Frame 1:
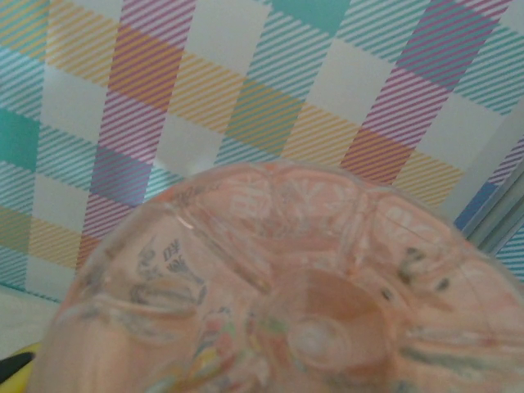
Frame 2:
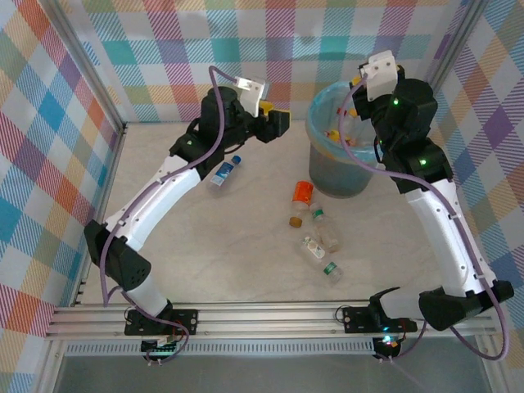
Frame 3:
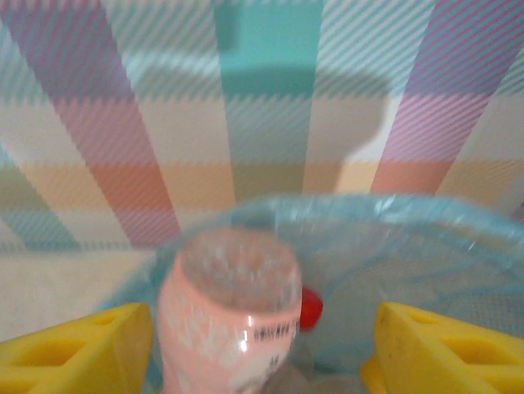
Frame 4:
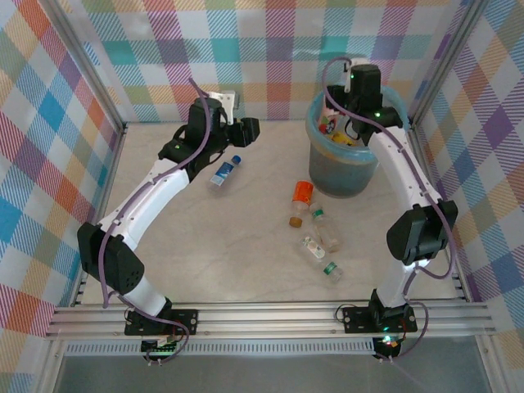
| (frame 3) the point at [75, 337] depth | 3 inches |
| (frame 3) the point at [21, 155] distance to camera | 15 inches |
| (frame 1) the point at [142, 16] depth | 16 inches |
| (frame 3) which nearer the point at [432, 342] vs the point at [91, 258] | The point at [432, 342] |
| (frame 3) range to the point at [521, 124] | 14 inches |
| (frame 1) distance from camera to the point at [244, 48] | 16 inches |
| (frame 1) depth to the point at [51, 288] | 24 inches |
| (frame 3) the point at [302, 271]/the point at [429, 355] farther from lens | The point at [302, 271] |
